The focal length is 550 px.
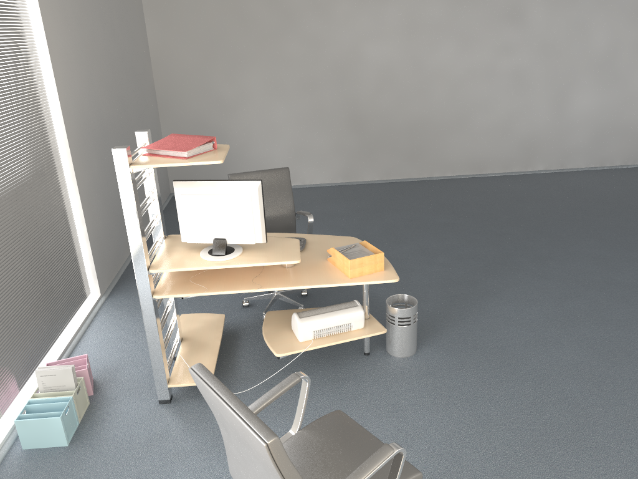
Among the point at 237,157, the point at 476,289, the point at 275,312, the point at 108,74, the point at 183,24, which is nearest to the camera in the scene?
the point at 275,312

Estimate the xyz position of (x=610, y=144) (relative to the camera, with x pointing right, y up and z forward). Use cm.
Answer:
(406, 132, 768)

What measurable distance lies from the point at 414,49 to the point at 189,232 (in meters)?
4.95

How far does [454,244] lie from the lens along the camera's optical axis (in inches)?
216

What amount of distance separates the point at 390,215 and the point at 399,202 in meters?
0.50

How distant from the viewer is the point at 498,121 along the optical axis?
7.47 meters

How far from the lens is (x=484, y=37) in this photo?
706 cm

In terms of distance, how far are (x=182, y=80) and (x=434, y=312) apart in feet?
15.2

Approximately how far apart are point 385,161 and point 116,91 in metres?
3.63

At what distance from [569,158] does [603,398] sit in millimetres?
5290

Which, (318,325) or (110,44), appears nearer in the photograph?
(318,325)

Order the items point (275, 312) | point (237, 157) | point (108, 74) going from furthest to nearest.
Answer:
point (237, 157) → point (108, 74) → point (275, 312)

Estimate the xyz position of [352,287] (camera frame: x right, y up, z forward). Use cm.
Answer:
(29, -41, 469)

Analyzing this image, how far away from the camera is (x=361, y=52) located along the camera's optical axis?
7040 millimetres

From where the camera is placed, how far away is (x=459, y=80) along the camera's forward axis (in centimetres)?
724

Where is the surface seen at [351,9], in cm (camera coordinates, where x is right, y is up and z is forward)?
(41, 285, 685)

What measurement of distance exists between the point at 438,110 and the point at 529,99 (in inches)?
48.4

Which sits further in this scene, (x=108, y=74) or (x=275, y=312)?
(x=108, y=74)

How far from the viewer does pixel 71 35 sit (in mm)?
4391

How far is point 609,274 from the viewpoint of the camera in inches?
185

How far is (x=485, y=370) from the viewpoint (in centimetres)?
352

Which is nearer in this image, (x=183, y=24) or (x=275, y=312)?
(x=275, y=312)

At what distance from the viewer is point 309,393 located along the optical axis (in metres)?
3.38
